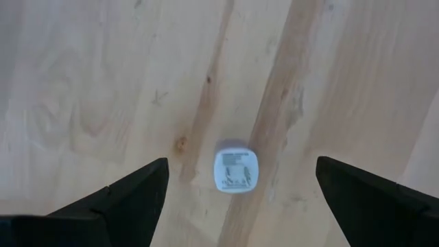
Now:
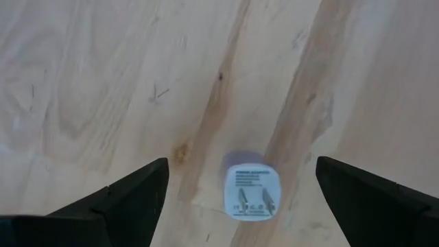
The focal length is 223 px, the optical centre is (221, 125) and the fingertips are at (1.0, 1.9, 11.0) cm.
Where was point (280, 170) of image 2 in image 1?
[260, 152]
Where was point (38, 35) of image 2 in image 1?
[62, 54]
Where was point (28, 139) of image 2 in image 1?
[57, 139]
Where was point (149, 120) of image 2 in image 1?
[153, 118]
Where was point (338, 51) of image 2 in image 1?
[305, 54]
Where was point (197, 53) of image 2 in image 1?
[188, 62]
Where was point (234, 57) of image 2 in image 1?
[219, 63]
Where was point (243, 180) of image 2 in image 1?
[229, 160]
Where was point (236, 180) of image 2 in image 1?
[223, 160]
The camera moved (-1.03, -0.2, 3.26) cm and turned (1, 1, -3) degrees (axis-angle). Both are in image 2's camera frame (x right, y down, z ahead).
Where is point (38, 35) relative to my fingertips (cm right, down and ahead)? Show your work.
Match in image 1: (62, 54)
Lens distortion: small
With the camera's turn undone = (62, 54) rotated by (-1, -1, 3) degrees = (61, 49)
Shift in x = 61 - 38 = 23 px
Pixels from centre = 61 - 221 = -160 px
Depth = (focal length * move right - pixels from centre * move ahead) / shift = (223 * (-1.03) - (-160) * 3.26) / 23 = (-229.69 - (-521.6)) / 23 = 291.91 / 23 = 12.7 cm
Right of the camera = (x - centre x) * depth / focal length = (38 - 221) * 12.7 / 223 = -10.4 cm
Down from the camera = (y - centre y) * depth / focal length = (35 - 125) * 12.7 / 223 = -5.1 cm
Offset = (right, down, depth) - fingertips = (-10.4, -5.1, 12.7) - (1.0, 1.9, 11.0) = (-11.4, -7.0, 1.7) cm
Between the fingers? no
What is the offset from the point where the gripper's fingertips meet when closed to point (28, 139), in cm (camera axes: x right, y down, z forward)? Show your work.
Match in image 1: (57, 139)
Lens distortion: small
With the camera's turn undone = (57, 139) rotated by (-1, -1, 3) degrees = (50, 134)
Shift in x = 50 - 28 = 22 px
Pixels from centre = 50 - 221 = -171 px
Depth = (focal length * move right - pixels from centre * move ahead) / shift = (223 * (-1.03) - (-171) * 3.26) / 22 = (-229.69 - (-557.46)) / 22 = 327.77 / 22 = 14.9 cm
Right of the camera: about -13.1 cm
Down from the camera: about 0.9 cm
Offset = (right, down, depth) - fingertips = (-13.1, 0.9, 14.9) - (1.0, 1.9, 11.0) = (-14.1, -1.0, 3.9) cm
Between the fingers? no
